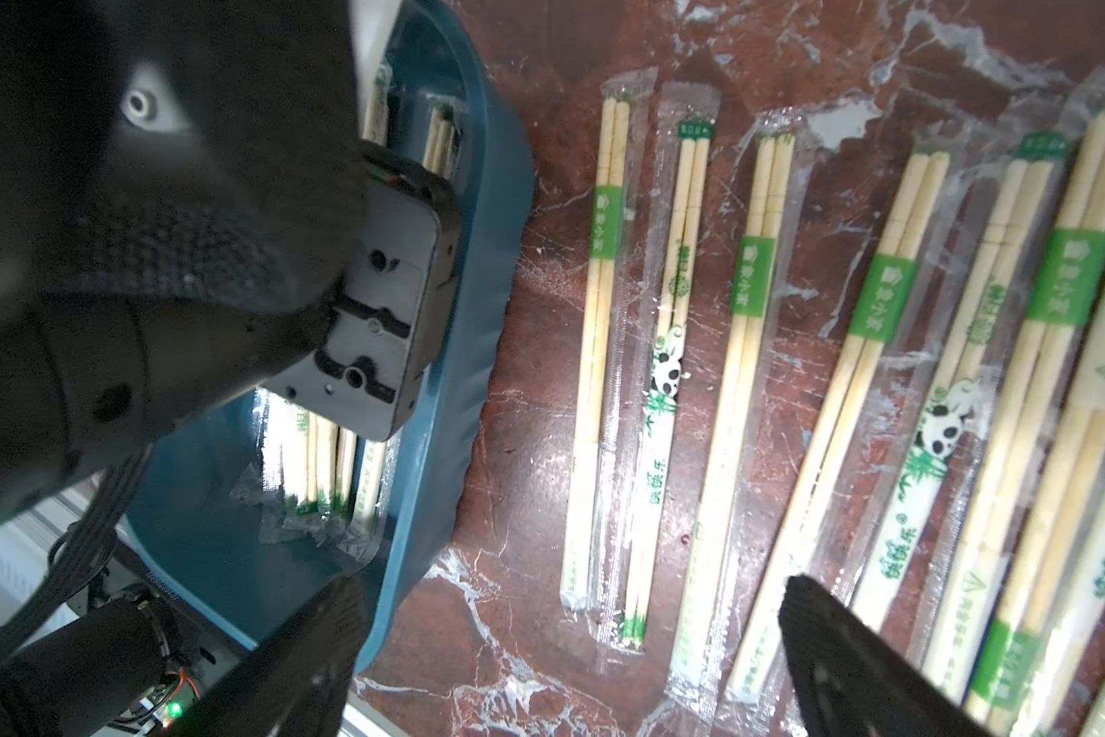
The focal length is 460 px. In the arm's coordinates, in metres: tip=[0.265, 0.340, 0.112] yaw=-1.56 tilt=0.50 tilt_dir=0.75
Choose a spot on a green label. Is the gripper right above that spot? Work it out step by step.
Green label: pixel (1062, 302)
Spot straight below the gripper: (653, 443)
Offset right in the picture ≈ 0.123 m
Offset up in the picture ≈ 0.056 m
Picture right, in the arm's axes = (cos(yaw), sin(yaw)) = (cos(-1.56), sin(-1.56)) = (0.011, -1.000)
Picture up, in the arm's axes = (-sin(yaw), cos(yaw)) = (1.000, 0.011)
Move = offset right × picture right + offset up × picture up = 0.123 × (0.011, -1.000) + 0.056 × (1.000, 0.011) = (0.057, -0.122) m
New position = tip + move = (0.265, 0.340) + (0.057, -0.122) = (0.322, 0.218) m
Distance to move = √(0.057² + (-0.122)²) = 0.135 m
Lined up (within 0.02 m)? 0.135 ≥ 0.02, so no
